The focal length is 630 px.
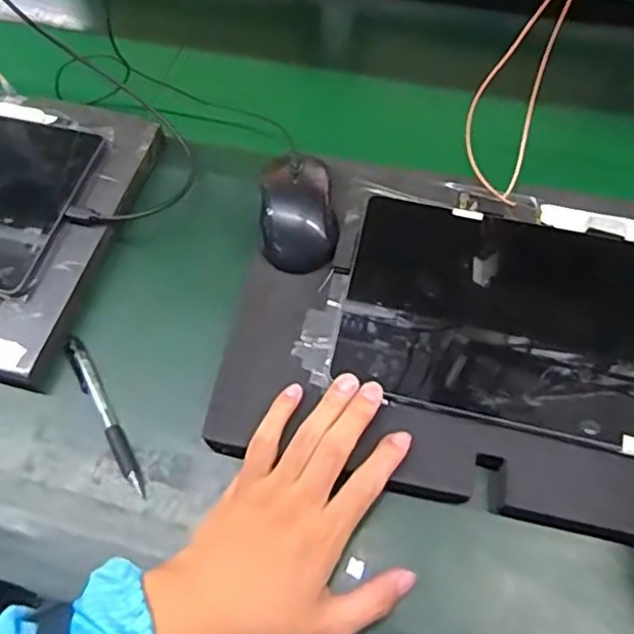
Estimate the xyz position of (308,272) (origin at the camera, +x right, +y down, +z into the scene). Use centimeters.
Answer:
(-0.7, -3.7, 49.9)

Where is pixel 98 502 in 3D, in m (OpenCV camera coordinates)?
(-0.148, 0.122, 0.450)

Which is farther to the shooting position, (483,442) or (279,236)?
(279,236)

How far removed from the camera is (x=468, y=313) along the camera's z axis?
79.3 cm

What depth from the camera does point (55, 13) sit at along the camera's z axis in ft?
2.68

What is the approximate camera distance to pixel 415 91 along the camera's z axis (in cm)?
76.0

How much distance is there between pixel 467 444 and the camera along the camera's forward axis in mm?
446

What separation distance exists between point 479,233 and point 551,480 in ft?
1.21

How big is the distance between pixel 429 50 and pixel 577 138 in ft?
0.76

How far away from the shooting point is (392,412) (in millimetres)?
449

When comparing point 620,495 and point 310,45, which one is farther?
point 310,45

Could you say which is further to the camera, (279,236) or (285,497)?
(279,236)

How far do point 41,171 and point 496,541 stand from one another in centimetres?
45.7

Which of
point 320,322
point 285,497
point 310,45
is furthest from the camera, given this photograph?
point 310,45

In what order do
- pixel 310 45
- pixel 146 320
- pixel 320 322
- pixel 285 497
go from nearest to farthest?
pixel 285 497
pixel 320 322
pixel 146 320
pixel 310 45

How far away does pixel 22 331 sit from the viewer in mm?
479

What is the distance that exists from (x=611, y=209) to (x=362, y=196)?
0.21 meters

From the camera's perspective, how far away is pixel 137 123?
1.871 ft

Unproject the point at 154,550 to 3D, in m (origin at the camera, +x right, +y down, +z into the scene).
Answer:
(-0.107, 0.149, 0.441)

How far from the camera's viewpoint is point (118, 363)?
52.8cm

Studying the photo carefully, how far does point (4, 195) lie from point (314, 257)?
266 mm

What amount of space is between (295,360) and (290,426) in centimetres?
5.0

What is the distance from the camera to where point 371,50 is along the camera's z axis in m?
0.80
